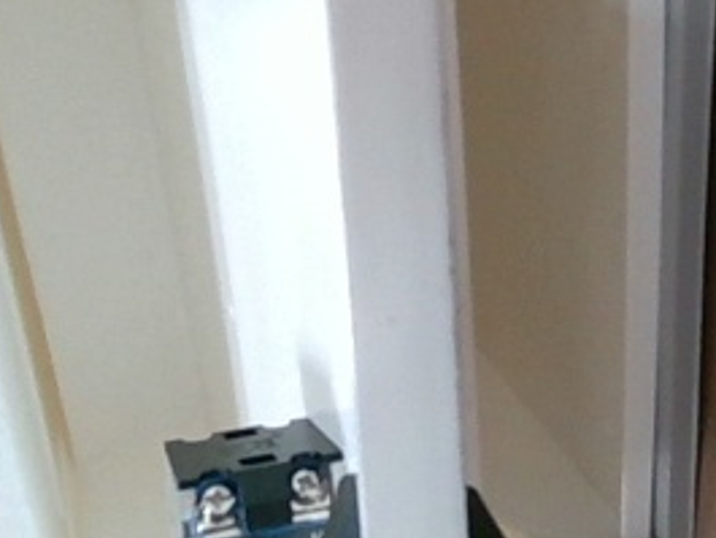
Is the point at (430, 236) less than 230 mm away from where the picture was taken?
1) No
2) Yes
2
How far off is the white handle at (401, 336) from whoever took this picture?
1) 202 mm
2) 121 mm
2
How much further from the lens than the point at (625, 166) is the point at (584, 401)?
1) 109 mm
2) 21 mm
3) 63 mm
4) 37 mm
3
The point at (598, 60) further away than the point at (309, 277)?
1) No
2) Yes
2
how far away is the point at (28, 204) from the camera in this shot
1) 341 mm
2) 218 mm
3) 533 mm
1
Give the depth of the point at (303, 506) relative to the camera.
1) 209 mm
2) 123 mm
3) 73 mm
1
